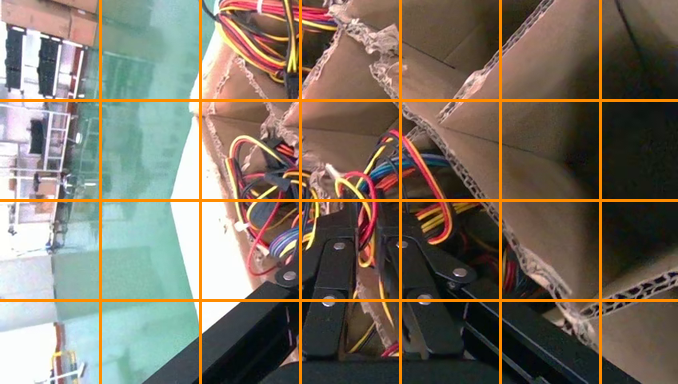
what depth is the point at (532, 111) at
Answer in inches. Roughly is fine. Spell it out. Seven inches.
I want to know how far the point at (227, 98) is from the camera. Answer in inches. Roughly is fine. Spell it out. Twelve inches.
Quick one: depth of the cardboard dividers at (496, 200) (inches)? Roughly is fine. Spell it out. Six inches.
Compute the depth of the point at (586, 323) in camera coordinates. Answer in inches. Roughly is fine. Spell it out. Four inches.
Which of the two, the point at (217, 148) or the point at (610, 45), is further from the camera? The point at (217, 148).
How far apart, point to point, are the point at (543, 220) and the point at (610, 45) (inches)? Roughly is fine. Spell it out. Four inches.
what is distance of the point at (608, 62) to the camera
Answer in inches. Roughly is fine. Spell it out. Seven inches.
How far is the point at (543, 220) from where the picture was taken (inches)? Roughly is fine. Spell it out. Six inches.
